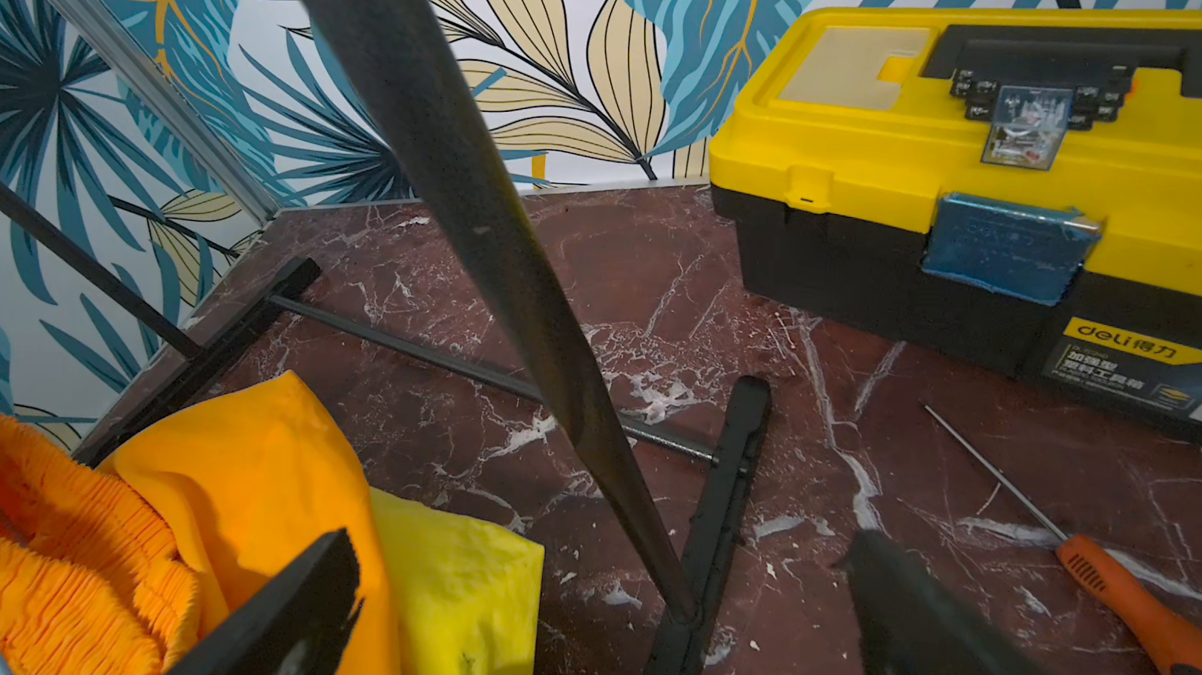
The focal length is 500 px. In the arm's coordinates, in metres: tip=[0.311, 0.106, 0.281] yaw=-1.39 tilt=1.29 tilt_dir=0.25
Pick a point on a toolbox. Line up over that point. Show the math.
Toolbox: at (1031, 190)
Where the gripper would land: below the image
Gap right in the image: about 0.201 m
Gap up in the image: about 0.177 m
Image right, in the arm's axes = (cos(yaw), sin(yaw)) = (cos(-1.39), sin(-1.39)) = (0.180, -0.984)
Image up, in the arm's axes = (-sin(yaw), cos(yaw)) = (0.984, 0.180)
Move = gap right * image right + gap up * image up = 0.201 * (0.180, -0.984) + 0.177 * (0.984, 0.180) = (0.210, -0.166) m
Goal = tip + move = (0.311, 0.106) + (0.210, -0.166) = (0.521, -0.060) m
Distance to move = sqrt(0.210^2 + (-0.166)^2) = 0.268 m
Lined up before the move (within 0.02 m)? 0.268 >= 0.02, so no
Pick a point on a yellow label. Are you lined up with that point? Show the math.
Yellow label: at (1164, 350)
Where the gripper would land: below the image
Gap right in the image: about 0.269 m
Gap up in the image: about 0.136 m
Image right, in the arm's axes = (cos(yaw), sin(yaw)) = (cos(-1.39), sin(-1.39)) = (0.180, -0.984)
Image up, in the arm's axes = (-sin(yaw), cos(yaw)) = (0.984, 0.180)
Move = gap right * image right + gap up * image up = 0.269 * (0.180, -0.984) + 0.136 * (0.984, 0.180) = (0.182, -0.240) m
Goal = tip + move = (0.311, 0.106) + (0.182, -0.240) = (0.493, -0.134) m
Distance to move = sqrt(0.182^2 + (-0.240)^2) = 0.301 m
Lined up (within 0.02 m)? 0.301 >= 0.02, so no
